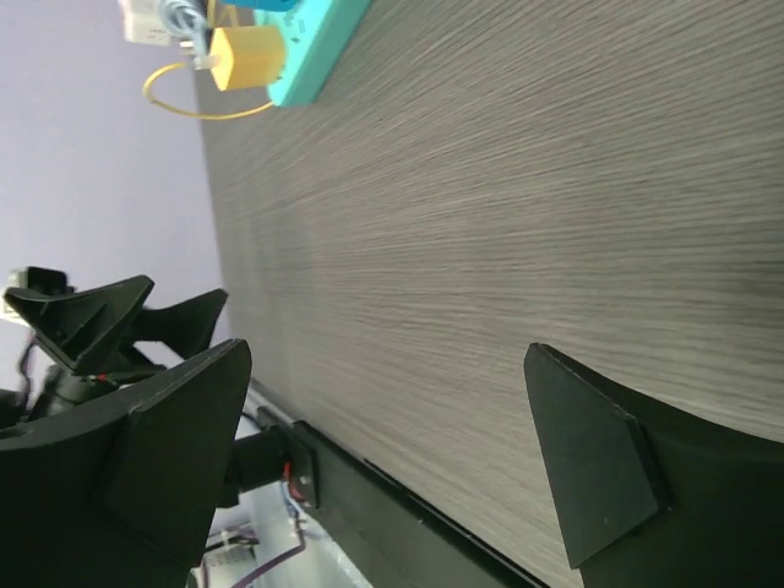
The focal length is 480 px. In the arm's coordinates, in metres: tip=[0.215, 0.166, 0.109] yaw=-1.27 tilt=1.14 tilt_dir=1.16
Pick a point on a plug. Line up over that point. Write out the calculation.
Plug: at (246, 58)
Where the gripper would land: (584, 310)
Offset right in the image ≈ -0.238 m
Offset up in the image ≈ 0.131 m
Image right, in the arm's axes = (cos(yaw), sin(yaw)) = (cos(-1.27), sin(-1.27)) = (0.296, -0.955)
Image up, in the arm's axes = (-sin(yaw), cos(yaw)) = (0.955, 0.296)
Move = offset right × image right + offset up × image up = -0.238 × (0.296, -0.955) + 0.131 × (0.955, 0.296) = (0.055, 0.266) m
New position = tip + move = (0.215, 0.166) + (0.055, 0.266) = (0.270, 0.432) m
Distance to move = √(0.055² + 0.266²) = 0.272 m
Lined up already (within 0.02 m)? 0.272 ≥ 0.02, so no
